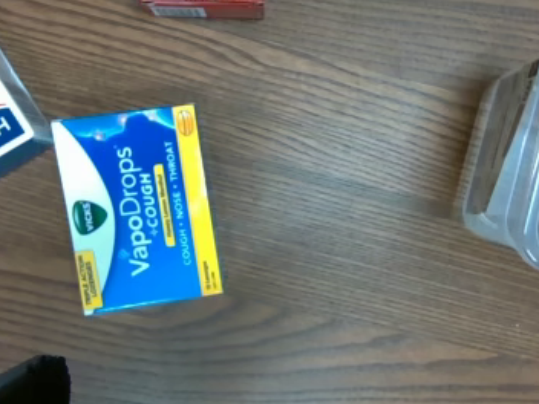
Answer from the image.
Tell me if the blue-yellow box is wider than 30 mm.

yes

Could you tell me how long the blue-yellow box is in the real world? (in millimetres) Reply in plain English.

At full length, the blue-yellow box measures close to 110 mm.

What distance separates the blue-yellow box from the camera? (in millimetres) Reply in plain English.

Relative to the camera, the blue-yellow box sits at a depth of 280 mm.

